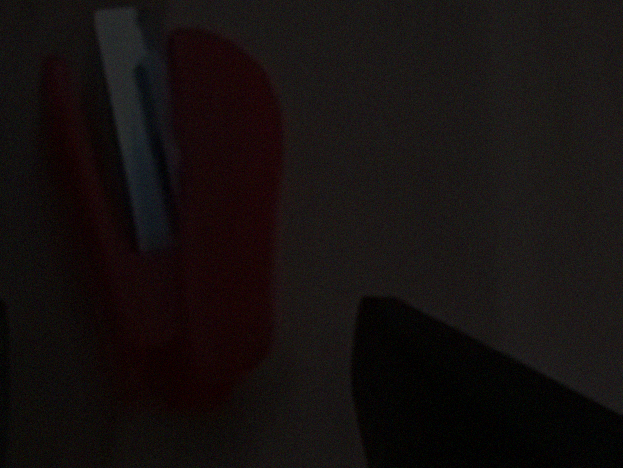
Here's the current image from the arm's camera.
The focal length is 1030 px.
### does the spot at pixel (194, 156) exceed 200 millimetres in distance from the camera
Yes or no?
no

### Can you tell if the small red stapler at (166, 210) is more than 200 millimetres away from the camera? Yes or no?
no

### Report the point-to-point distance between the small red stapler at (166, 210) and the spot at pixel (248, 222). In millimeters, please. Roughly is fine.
approx. 8 millimetres

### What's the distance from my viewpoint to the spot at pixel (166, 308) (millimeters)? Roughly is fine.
approx. 101 millimetres

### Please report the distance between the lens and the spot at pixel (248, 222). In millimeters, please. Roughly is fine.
approx. 106 millimetres

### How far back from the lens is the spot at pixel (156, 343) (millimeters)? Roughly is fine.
approx. 100 millimetres

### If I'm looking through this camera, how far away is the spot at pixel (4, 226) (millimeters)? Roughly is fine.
approx. 114 millimetres

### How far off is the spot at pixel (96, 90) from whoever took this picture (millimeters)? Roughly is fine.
approx. 113 millimetres

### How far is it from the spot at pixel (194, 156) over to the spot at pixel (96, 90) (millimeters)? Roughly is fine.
approx. 16 millimetres

